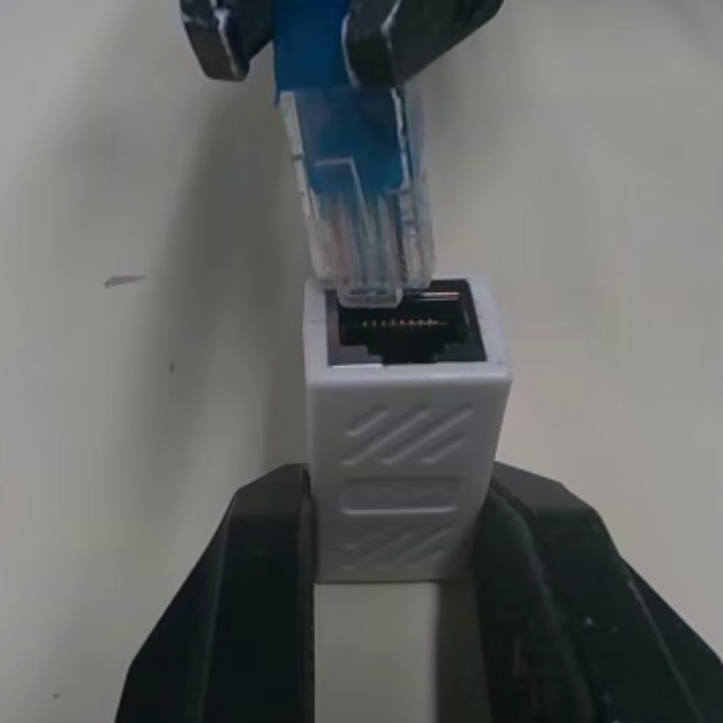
Say the depth of the white coupler. In millimetres, please. Answer: 82 mm
need width of the white coupler
In millimetres, please. Answer: 19 mm
